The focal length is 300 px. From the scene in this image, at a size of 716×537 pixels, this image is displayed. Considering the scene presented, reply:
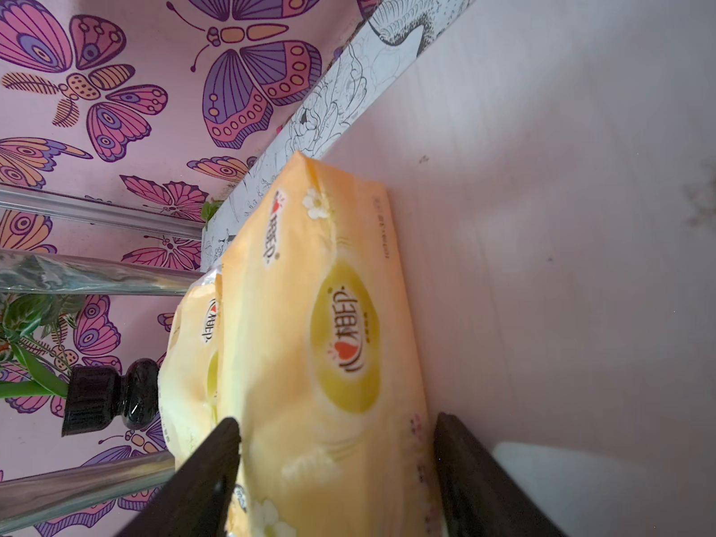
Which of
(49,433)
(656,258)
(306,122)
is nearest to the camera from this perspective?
(656,258)

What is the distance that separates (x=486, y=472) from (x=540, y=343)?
1.33 inches

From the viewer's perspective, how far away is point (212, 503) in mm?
77

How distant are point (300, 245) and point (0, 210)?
73.2cm

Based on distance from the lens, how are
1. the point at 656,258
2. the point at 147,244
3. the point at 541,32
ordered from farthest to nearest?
the point at 147,244 → the point at 541,32 → the point at 656,258

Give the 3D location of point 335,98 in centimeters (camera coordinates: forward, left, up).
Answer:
(29.4, 2.3, 15.6)

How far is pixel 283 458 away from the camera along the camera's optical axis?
0.083m

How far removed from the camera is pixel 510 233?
0.306 feet

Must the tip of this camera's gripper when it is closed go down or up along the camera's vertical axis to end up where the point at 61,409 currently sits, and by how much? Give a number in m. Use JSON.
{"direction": "down", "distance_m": 0.177}

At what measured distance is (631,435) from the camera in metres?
0.071

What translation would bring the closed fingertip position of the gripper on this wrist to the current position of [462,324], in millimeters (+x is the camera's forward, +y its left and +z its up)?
(6, -40, 32)

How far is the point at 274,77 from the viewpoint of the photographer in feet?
1.163

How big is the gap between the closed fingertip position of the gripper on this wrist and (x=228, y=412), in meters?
0.042

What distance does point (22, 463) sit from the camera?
44.6 centimetres

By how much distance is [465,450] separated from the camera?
8.1 centimetres

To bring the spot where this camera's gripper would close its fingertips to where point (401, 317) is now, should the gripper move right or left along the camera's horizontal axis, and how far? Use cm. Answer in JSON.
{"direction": "right", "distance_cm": 2.1}

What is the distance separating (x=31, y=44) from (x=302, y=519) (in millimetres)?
477

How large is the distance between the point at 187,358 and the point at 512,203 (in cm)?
18.9

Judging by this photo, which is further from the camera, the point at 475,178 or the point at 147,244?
the point at 147,244

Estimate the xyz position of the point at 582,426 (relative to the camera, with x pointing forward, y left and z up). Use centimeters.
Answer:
(7.7, -5.3, -3.5)

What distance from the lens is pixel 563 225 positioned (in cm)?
8.3

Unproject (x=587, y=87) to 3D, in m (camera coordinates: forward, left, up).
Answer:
(0.082, -0.060, 0.044)

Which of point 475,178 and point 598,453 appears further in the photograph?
point 475,178

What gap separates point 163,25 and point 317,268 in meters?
0.354

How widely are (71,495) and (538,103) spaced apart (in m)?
0.366

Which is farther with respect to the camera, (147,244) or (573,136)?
(147,244)

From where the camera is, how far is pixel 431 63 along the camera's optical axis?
12.2cm
